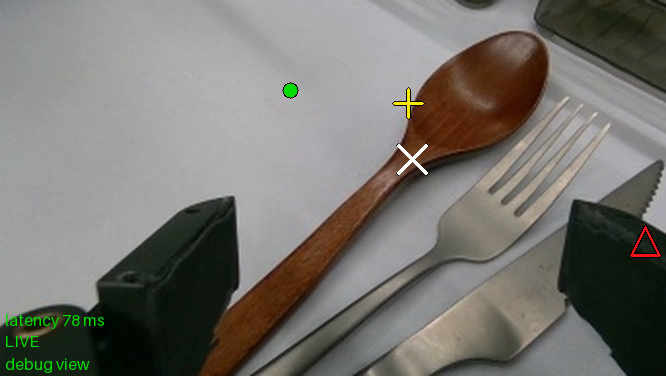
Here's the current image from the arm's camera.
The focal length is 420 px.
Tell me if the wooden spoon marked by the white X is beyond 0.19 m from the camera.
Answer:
No
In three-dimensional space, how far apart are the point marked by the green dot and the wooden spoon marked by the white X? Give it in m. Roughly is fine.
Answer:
0.07 m
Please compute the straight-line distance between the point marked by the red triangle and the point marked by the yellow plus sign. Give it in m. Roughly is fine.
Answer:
0.12 m
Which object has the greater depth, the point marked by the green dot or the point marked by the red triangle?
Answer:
The point marked by the green dot
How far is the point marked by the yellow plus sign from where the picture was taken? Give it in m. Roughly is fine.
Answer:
0.17 m
